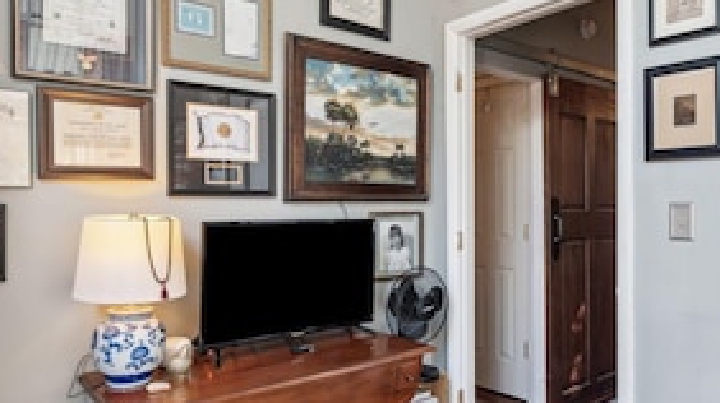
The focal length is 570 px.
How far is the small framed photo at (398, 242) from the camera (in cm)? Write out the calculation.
Edges: (396, 211), (396, 278)
Real span ≈ 31.8 cm
Span in the image = 278 - 211 = 67 px
Depth = focal length × real span / span in the image = 570 × 31.8 / 67 = 270.5 cm
